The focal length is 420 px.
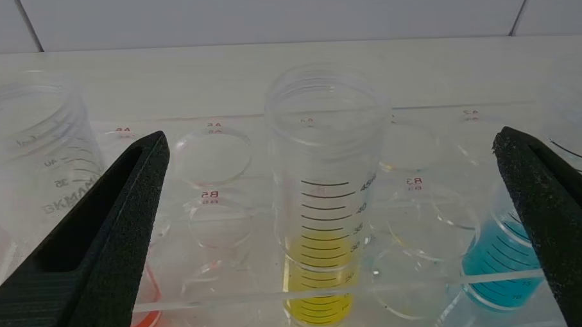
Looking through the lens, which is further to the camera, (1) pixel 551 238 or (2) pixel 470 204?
(2) pixel 470 204

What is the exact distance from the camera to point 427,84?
0.320m

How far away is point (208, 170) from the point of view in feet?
0.844

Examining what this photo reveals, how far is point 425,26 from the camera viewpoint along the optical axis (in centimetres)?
35.8

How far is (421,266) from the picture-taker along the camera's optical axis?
0.690 feet

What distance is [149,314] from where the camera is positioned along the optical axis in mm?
180

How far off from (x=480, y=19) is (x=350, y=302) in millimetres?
290

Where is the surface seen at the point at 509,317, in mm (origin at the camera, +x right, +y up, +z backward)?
(105, -74, -196)

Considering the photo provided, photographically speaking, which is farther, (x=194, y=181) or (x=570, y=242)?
(x=194, y=181)

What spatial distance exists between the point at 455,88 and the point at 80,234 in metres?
0.297

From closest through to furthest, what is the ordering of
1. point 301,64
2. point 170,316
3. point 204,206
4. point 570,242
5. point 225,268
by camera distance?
1. point 570,242
2. point 170,316
3. point 225,268
4. point 204,206
5. point 301,64

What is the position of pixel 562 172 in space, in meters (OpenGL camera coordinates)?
(0.064, -0.002, -0.095)

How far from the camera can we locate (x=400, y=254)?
214 mm

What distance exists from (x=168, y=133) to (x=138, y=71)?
0.081 m

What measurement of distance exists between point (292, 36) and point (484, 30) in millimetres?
175

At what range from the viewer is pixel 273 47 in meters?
0.354

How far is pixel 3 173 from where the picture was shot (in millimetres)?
184
